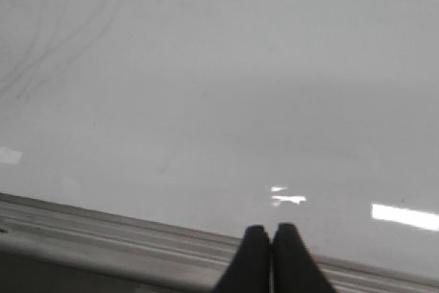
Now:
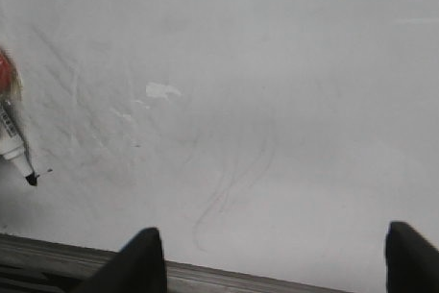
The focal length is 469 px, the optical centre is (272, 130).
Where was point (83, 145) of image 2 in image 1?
out of view
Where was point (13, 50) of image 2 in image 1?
out of view
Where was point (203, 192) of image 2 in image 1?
out of view
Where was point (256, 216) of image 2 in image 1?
[74, 106]
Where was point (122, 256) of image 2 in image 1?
on the gripper
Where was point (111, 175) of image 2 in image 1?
out of view
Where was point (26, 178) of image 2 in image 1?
out of view
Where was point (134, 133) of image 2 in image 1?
out of view
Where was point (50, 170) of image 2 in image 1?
out of view
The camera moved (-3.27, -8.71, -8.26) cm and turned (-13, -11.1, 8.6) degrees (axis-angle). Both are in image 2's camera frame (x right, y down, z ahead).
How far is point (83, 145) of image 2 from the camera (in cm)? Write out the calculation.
Match in image 1: out of view, so can't triangulate
Estimated depth ~ 28.6 cm
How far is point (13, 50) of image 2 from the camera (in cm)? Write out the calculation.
Match in image 1: out of view, so can't triangulate
Estimated depth ~ 28.9 cm
